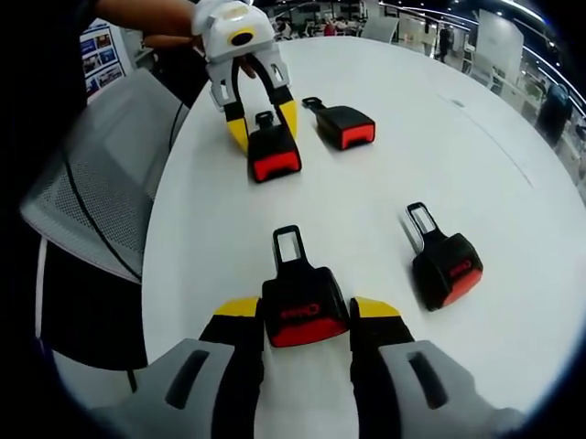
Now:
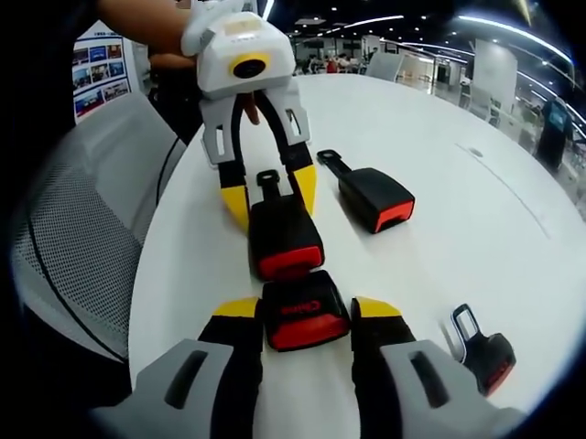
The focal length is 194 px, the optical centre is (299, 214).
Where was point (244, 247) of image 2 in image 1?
[244, 165]
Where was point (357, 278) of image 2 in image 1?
[326, 182]
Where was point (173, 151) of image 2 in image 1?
[180, 112]
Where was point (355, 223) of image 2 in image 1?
[328, 144]
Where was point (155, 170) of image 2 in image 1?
[164, 131]
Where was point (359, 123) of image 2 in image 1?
[344, 78]
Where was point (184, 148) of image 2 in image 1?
[188, 110]
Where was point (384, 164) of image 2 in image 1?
[359, 106]
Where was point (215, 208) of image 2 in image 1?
[221, 142]
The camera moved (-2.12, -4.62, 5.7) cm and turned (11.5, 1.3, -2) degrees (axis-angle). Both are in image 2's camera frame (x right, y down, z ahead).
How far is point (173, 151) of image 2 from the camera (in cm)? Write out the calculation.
Match in image 1: (180, 112)
Lens distortion: too large to triangulate
Depth by eye ≈ 35.9 cm
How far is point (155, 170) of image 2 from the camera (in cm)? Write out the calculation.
Match in image 1: (164, 131)
Lens distortion: too large to triangulate
Depth by eye ≈ 31.9 cm
